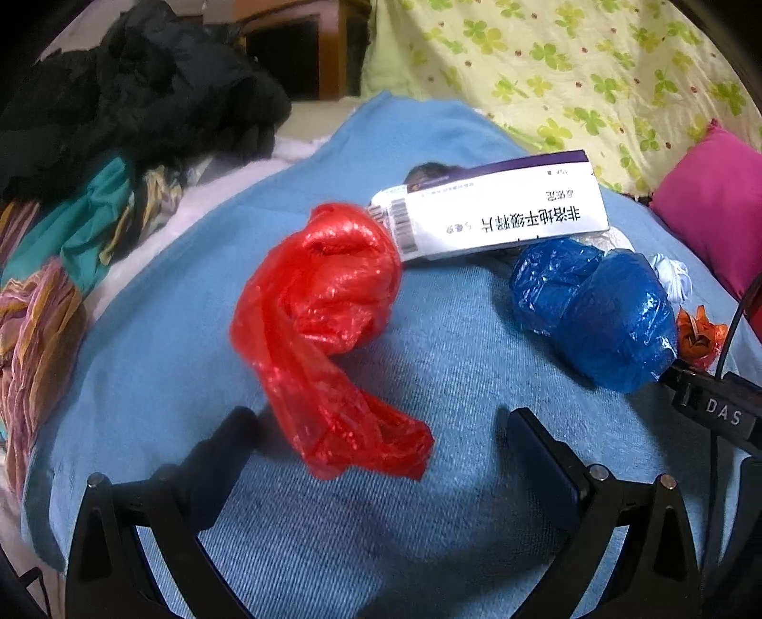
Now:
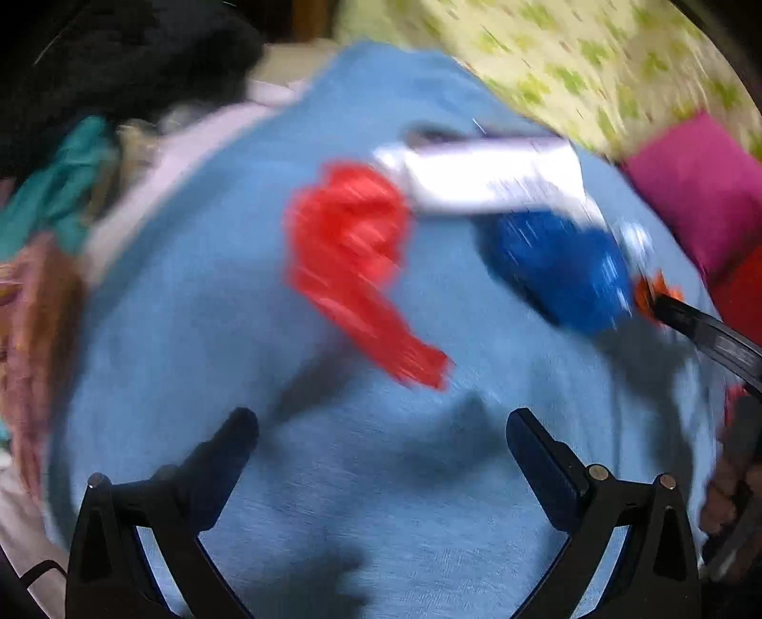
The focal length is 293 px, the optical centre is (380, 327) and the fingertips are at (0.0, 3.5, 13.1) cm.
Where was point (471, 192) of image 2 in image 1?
[476, 231]
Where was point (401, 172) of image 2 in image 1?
[393, 211]
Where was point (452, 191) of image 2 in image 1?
[454, 231]
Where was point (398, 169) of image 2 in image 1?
[389, 209]
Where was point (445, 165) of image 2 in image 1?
[443, 201]
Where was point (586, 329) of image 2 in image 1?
[624, 389]
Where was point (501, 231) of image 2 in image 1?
[517, 276]
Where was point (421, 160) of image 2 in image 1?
[416, 196]
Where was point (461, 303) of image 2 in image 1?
[469, 363]
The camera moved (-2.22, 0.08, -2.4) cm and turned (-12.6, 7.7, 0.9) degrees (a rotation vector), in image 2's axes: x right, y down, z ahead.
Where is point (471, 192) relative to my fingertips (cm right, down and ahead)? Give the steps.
Same point in image 1: (476, 231)
Lens distortion: too large to triangulate
Estimated depth ≈ 14.3 cm
Right of the camera ≈ 5.0 cm
Down from the camera ≈ -7.4 cm
Offset = (right, down, depth) - fingertips = (5.0, -7.4, 14.3) - (0.0, 3.5, 13.1) = (5.0, -10.9, 1.2) cm
Would closing now pinch that exact spot? no
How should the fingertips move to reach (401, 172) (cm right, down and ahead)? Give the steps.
Same point in image 1: (393, 211)
Lens distortion: noticeable, but triangulation still works here
With the camera's turn undone = (393, 211) rotated by (12.6, -7.7, -0.9) degrees = (350, 127)
Shift in x = 350 - 401 = -51 px
Pixels from centre = 350 - 380 = -30 px
Depth = (focal length × move right - pixels from centre × move ahead) / shift = (293 × (-2.22) - (-30) × (-2.4)) / (-51) = (-650.46 - 72) / (-51) = -722.46 / (-51) = 14.2 cm
Right of the camera ≈ 1.1 cm
Down from the camera ≈ -8.4 cm
Offset = (right, down, depth) - fingertips = (1.1, -8.4, 14.2) - (0.0, 3.5, 13.1) = (1.1, -11.9, 1.1) cm
Would closing now pinch that exact spot? no
